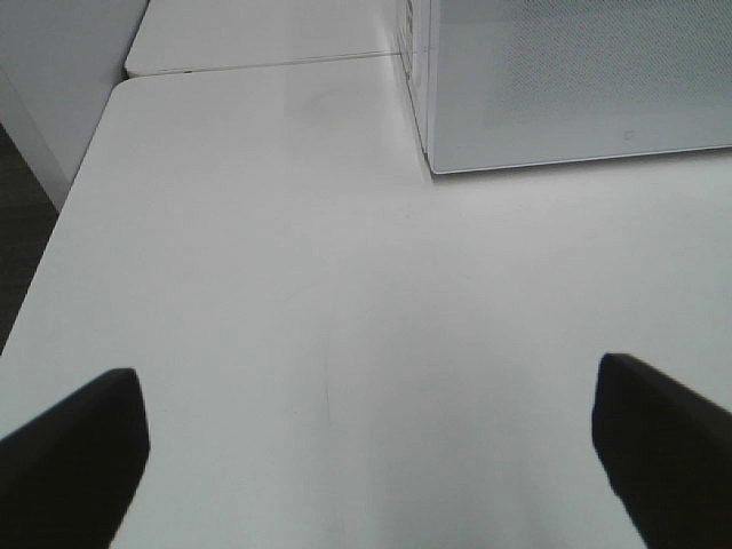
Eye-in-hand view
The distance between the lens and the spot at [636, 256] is 462 mm.
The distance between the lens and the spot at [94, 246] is 517 mm.
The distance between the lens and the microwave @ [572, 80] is 470 mm.
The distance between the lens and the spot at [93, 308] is 466 mm.
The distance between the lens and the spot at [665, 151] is 535 mm.
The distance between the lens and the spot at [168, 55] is 761 mm.
